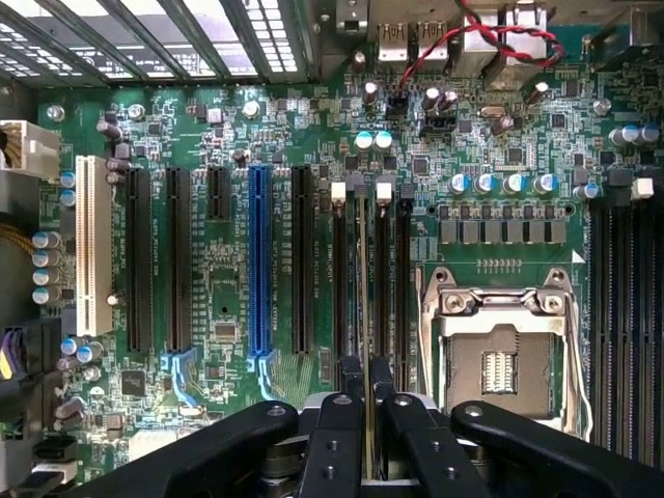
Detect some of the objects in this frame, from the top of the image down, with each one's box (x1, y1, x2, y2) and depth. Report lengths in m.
- green motherboard: [39, 28, 661, 480]; 0.195 m
- white power connector: [0, 120, 60, 179]; 0.187 m

